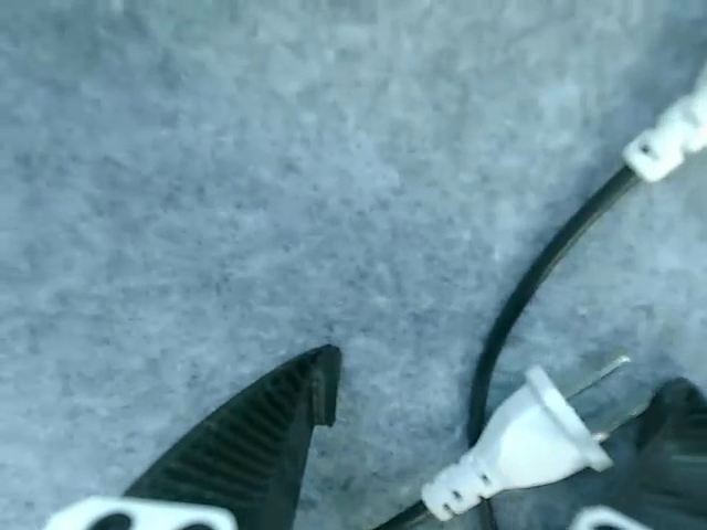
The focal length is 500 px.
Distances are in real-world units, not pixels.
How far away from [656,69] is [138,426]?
0.145m

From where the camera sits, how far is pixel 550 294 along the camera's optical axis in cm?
11.2

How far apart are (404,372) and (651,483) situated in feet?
0.180

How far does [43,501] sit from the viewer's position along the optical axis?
0.144 m

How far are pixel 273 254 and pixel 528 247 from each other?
0.185ft

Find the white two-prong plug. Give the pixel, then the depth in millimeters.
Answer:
[529,440], 111 millimeters

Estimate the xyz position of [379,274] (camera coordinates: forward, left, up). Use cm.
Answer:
(11.2, -0.3, -0.2)

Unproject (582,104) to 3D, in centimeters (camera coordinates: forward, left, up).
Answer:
(9.7, -4.2, 3.1)

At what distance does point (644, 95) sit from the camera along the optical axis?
0.316ft

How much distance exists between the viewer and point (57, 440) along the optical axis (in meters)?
0.136

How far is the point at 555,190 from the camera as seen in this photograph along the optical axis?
0.103 metres

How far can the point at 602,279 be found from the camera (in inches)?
4.32

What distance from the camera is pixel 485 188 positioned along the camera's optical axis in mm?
104

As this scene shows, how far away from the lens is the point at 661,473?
3.25 inches

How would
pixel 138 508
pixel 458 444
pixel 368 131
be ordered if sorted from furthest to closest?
1. pixel 458 444
2. pixel 368 131
3. pixel 138 508

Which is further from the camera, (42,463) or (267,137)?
(42,463)

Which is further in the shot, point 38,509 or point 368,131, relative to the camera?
point 38,509

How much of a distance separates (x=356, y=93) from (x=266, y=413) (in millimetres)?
66
